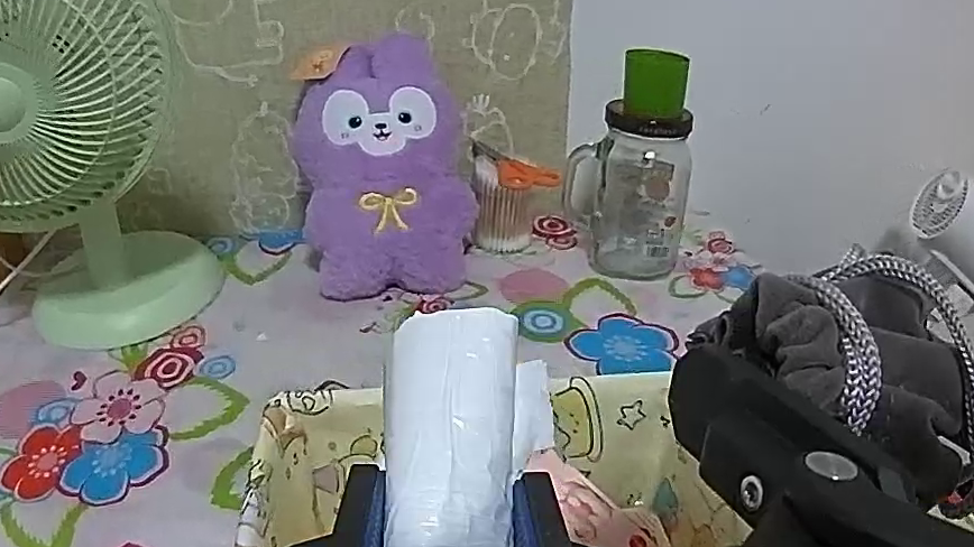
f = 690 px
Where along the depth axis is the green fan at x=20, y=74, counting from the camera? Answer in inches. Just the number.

13.1

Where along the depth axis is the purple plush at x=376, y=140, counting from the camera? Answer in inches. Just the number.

20.6

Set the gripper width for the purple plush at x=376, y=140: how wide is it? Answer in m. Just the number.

0.118

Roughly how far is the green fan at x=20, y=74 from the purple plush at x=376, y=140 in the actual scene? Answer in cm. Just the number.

27.2

